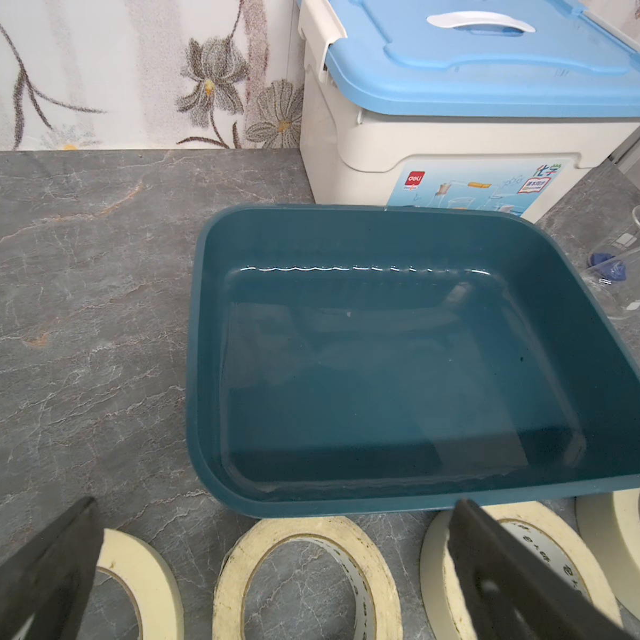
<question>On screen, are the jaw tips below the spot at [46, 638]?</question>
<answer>No.</answer>
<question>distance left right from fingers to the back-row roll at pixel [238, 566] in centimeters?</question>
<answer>From here, 2.0 centimetres left.</answer>
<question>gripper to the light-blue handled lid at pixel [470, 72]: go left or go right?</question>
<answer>Right, I think.</answer>
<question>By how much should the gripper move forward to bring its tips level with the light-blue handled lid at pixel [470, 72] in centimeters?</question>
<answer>Approximately 27.3 centimetres.</answer>
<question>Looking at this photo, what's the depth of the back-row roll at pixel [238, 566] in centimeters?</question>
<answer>Close to 21.8 centimetres.</answer>
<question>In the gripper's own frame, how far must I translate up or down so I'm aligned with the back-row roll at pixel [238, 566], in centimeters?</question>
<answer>You'd move 13.8 centimetres down.</answer>
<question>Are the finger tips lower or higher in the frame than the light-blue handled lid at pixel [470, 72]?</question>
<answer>In the frame, the finger tips appear lower than the light-blue handled lid at pixel [470, 72].</answer>
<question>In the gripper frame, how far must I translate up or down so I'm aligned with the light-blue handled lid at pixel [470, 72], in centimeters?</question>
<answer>The gripper should go 12.2 centimetres up.</answer>
